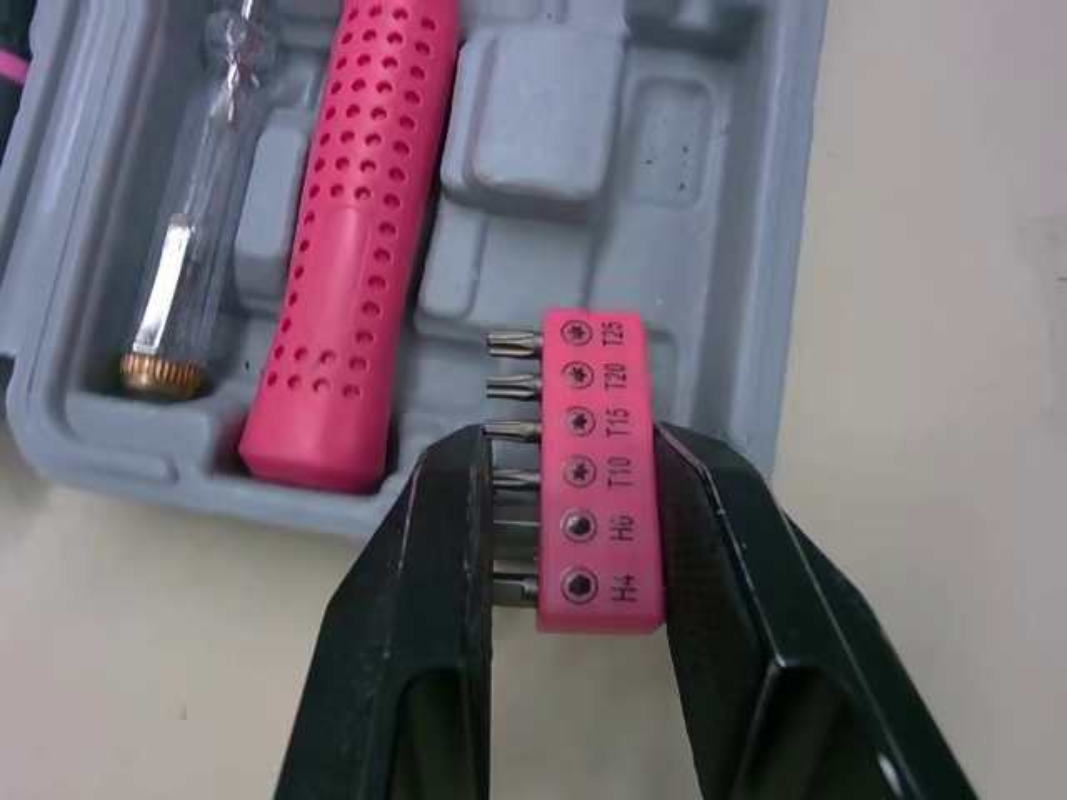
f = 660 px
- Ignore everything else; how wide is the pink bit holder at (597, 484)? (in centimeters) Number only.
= 1.6
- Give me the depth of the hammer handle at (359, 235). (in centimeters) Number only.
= 10.7
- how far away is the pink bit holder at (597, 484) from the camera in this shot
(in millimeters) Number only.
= 88
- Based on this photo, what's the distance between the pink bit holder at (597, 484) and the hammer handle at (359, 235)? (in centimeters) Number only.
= 5.7
